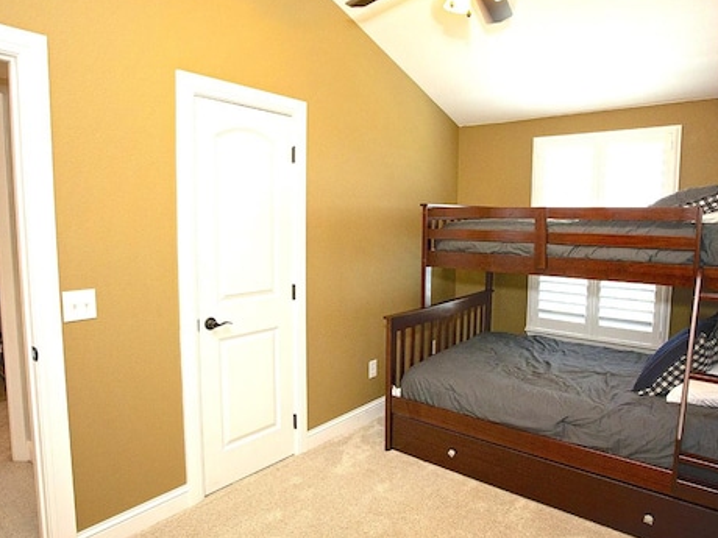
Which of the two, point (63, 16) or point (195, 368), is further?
point (195, 368)

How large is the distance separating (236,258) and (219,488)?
4.24ft

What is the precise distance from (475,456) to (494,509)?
305mm

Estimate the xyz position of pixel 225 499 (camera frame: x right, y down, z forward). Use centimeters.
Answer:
(-71, 124, 248)

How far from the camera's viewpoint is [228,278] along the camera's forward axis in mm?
2512

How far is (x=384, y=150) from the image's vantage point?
3368 mm

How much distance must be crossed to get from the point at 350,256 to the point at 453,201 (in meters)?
1.58

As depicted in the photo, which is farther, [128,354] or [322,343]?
[322,343]

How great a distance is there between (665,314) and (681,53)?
1802mm

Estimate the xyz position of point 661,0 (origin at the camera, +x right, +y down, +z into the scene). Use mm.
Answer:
(1587, -1407, 2255)

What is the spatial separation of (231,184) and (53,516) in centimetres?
169

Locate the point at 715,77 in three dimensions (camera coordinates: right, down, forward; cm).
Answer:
(233, -125, 279)

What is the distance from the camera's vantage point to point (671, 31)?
96.2 inches

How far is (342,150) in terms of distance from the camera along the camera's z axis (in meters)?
3.04

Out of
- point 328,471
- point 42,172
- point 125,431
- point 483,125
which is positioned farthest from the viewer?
point 483,125

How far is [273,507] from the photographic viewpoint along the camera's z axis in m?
2.40

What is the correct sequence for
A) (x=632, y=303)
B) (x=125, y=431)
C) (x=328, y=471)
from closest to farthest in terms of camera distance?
1. (x=125, y=431)
2. (x=328, y=471)
3. (x=632, y=303)

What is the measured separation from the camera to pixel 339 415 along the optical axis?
3208 mm

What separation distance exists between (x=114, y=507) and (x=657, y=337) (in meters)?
3.64

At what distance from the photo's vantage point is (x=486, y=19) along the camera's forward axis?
2080mm

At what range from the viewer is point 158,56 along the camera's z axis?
7.02 ft

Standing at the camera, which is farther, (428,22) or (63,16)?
(428,22)

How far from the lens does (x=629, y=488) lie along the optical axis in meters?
2.09
